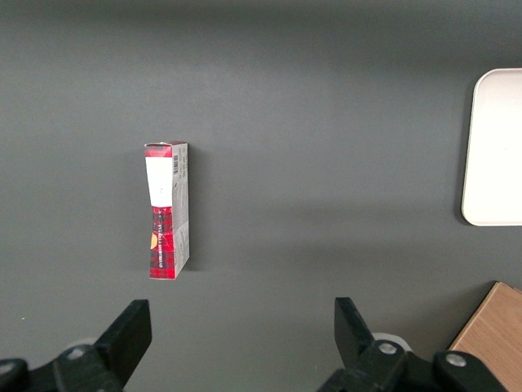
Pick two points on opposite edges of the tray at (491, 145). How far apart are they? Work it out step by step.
Real span ≈ 26.2 cm
Endpoints: (491, 70), (491, 225)
Span in pixels = 225 − 70 = 155 px
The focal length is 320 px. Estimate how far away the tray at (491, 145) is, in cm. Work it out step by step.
Distance from the camera = focal length × real span ÷ span in pixels = 320 × 26.2 ÷ 155 = 54.1 cm
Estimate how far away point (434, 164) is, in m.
0.542
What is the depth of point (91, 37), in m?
0.500
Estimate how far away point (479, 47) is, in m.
0.508
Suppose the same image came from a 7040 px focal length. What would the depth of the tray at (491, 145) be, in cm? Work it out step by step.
Distance from the camera = focal length × real span ÷ span in pixels = 7040 × 26.2 ÷ 155 = 1190.0 cm
